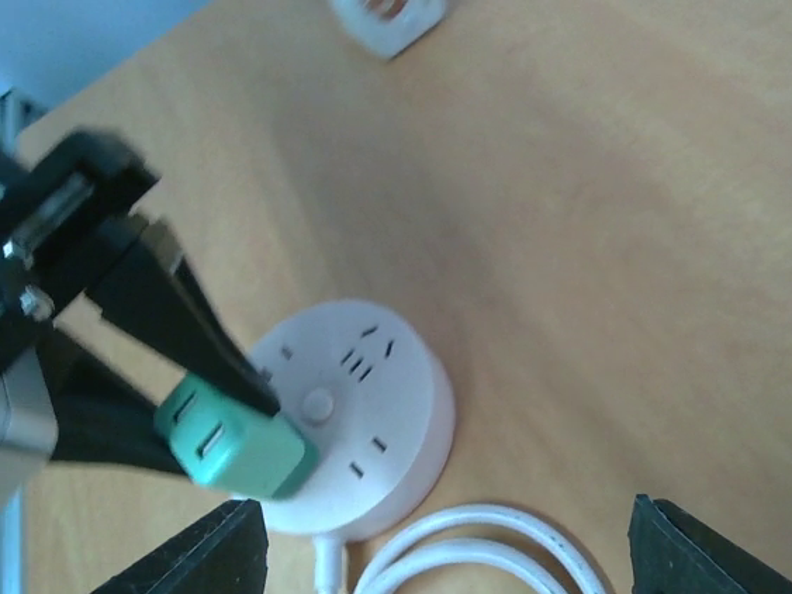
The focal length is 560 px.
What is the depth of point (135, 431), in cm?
18.3
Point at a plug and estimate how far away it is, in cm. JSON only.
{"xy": [230, 451], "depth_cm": 17.8}
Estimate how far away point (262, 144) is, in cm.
38.2
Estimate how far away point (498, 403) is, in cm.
23.5
